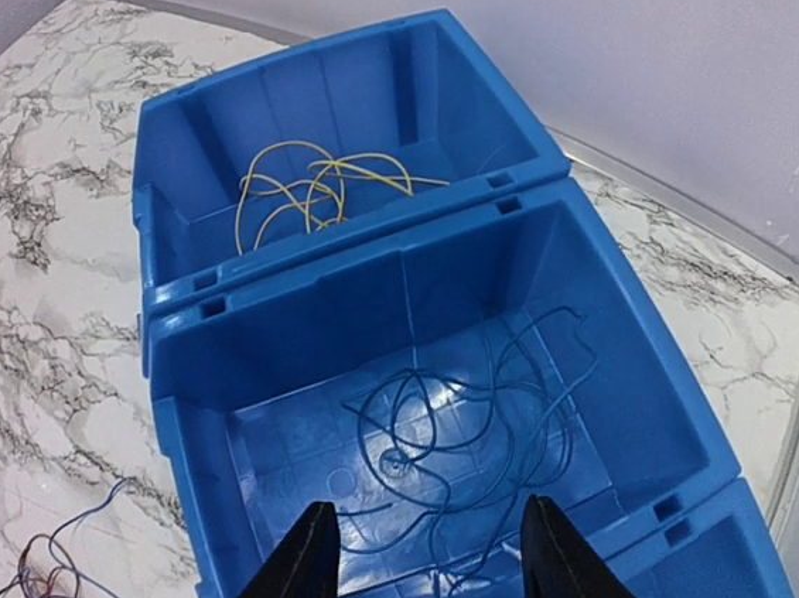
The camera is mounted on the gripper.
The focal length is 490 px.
The along-axis distance from the fingertips to the blue bin at 405,89 works out to 28.3 cm.
To point right at the blue bin at 405,89, I need to shift 1.4 cm to the left and 6.4 cm up.
